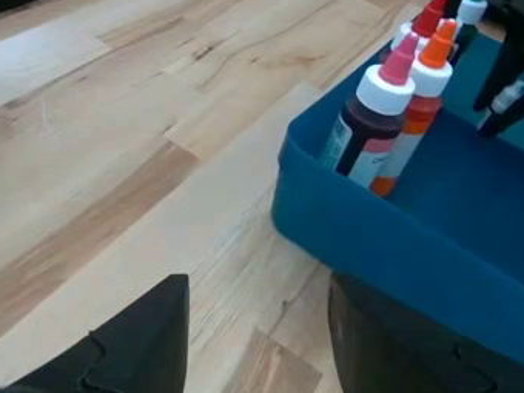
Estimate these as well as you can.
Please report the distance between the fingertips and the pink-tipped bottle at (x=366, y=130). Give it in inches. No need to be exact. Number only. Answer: 7
